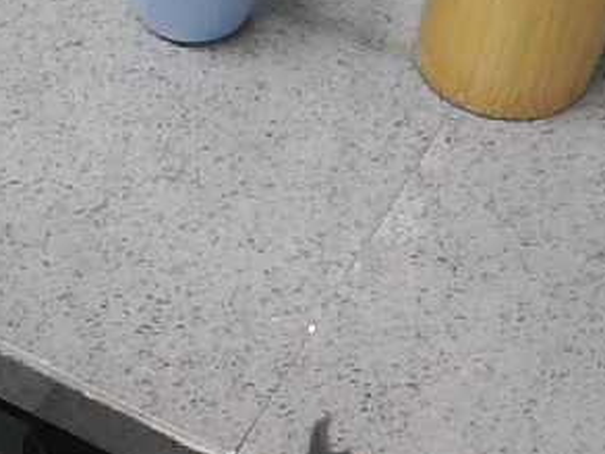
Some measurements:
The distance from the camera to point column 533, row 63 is 42.4 cm.
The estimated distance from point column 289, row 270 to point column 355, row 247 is 2.9 cm.
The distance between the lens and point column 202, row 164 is 42.3 cm.
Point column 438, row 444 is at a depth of 34.4 cm.
